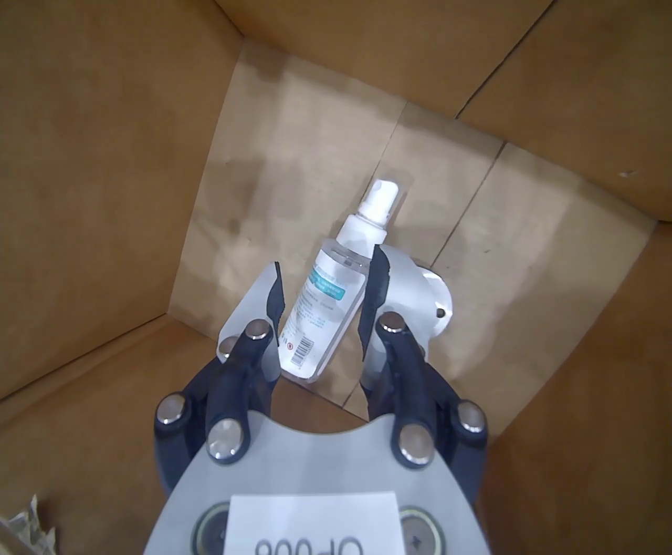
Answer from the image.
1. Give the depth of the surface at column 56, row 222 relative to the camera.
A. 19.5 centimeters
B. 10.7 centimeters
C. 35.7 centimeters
B. 10.7 centimeters
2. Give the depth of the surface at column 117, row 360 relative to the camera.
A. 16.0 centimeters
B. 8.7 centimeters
A. 16.0 centimeters
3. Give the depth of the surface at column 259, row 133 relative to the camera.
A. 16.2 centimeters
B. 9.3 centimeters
A. 16.2 centimeters
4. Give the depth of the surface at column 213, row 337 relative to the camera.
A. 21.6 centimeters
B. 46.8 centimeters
A. 21.6 centimeters
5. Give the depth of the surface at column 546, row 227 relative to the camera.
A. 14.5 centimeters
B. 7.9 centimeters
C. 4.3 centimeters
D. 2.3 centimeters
A. 14.5 centimeters
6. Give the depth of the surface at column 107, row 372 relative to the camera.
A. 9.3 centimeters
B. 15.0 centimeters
B. 15.0 centimeters
